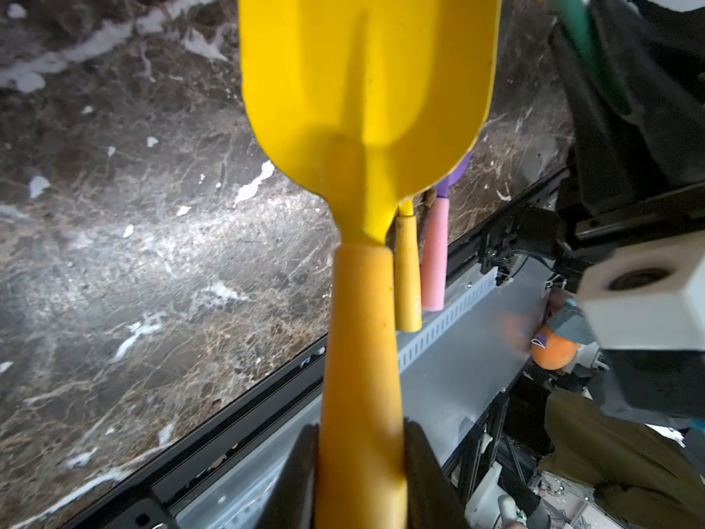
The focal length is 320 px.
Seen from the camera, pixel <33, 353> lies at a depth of 14.5 cm.
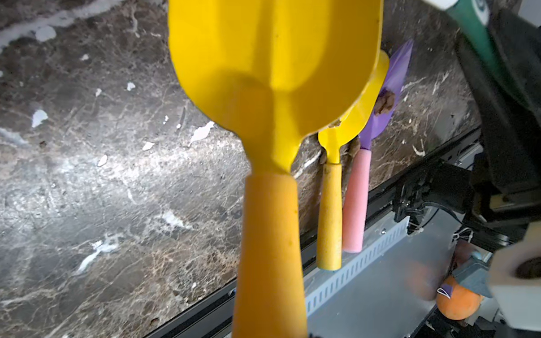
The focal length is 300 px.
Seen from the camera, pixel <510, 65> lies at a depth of 14.2 cm.
